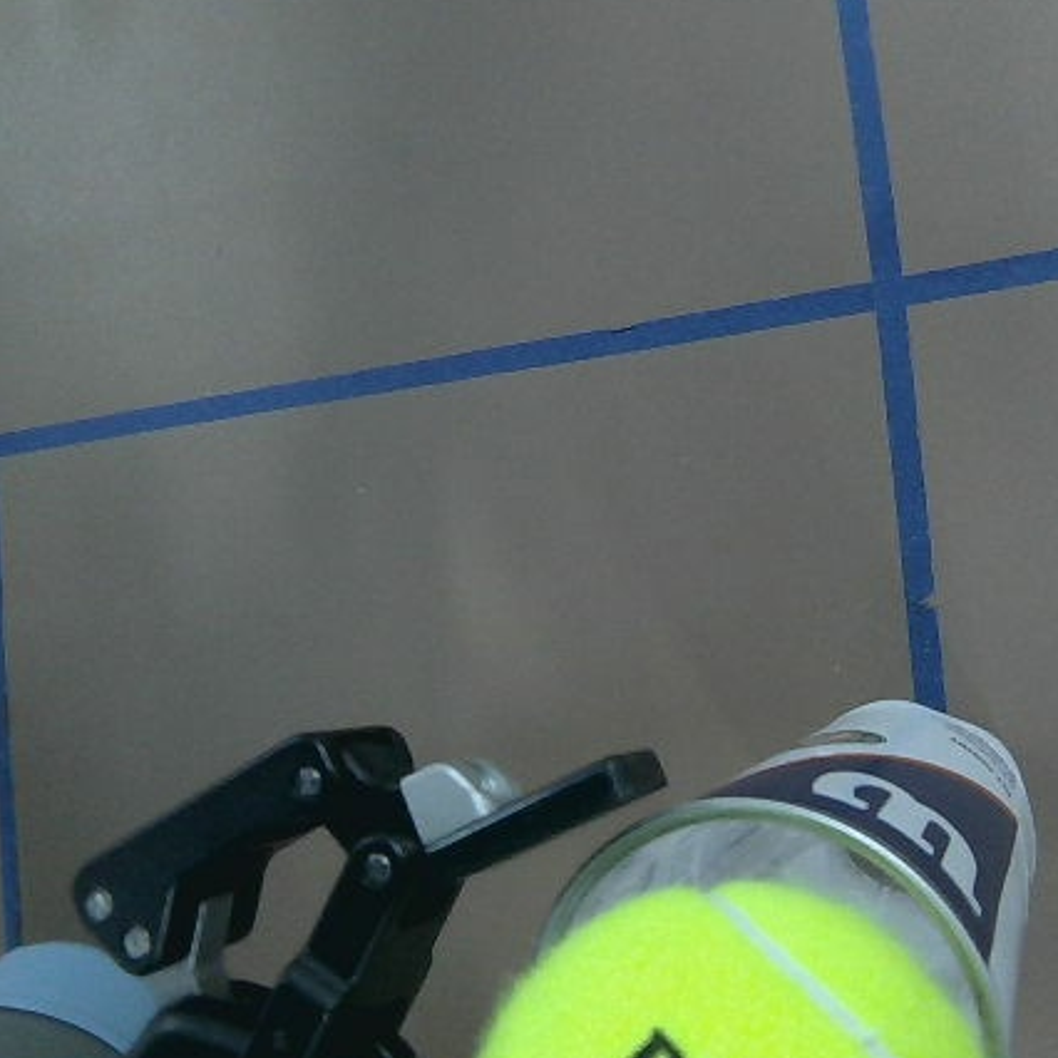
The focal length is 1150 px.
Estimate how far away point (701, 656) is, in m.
0.403
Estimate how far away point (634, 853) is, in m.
0.203
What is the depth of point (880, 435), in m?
0.384
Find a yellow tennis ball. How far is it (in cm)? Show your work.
Pixel: (743, 1009)
Endpoints: (502, 1008), (954, 1008)
Size in pixels = 954 - 502 = 452 px
True size: about 5.3 cm
Distance from the camera = focal length * true size / size in pixels = 1150 * 5.3 / 452 = 13.5 cm
